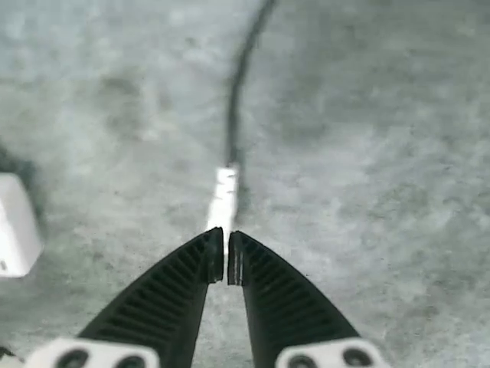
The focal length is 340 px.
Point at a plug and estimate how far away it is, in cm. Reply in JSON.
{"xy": [223, 195], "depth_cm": 16.1}
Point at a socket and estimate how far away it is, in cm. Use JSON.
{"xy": [15, 234], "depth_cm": 15.1}
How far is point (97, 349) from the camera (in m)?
0.072
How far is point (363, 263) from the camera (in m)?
0.188
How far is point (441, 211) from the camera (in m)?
0.167
